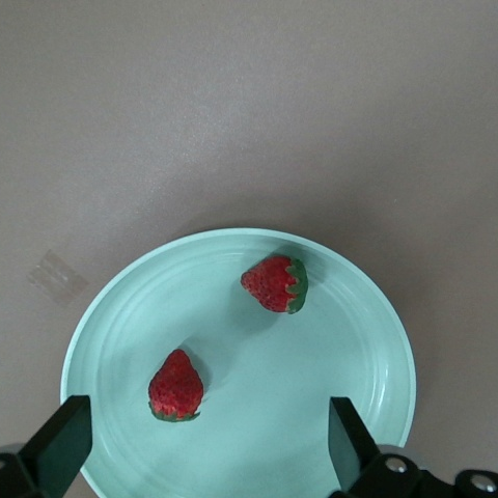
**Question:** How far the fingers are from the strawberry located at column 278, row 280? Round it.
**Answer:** approx 7 centimeters

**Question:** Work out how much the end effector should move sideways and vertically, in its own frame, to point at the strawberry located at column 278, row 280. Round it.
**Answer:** 3 centimeters to the right; 4 centimeters up.

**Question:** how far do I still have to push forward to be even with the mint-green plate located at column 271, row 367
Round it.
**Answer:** Approx. 8 centimeters.

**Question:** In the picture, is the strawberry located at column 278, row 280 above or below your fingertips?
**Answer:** Above.

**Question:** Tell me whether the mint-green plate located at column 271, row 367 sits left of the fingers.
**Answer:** no

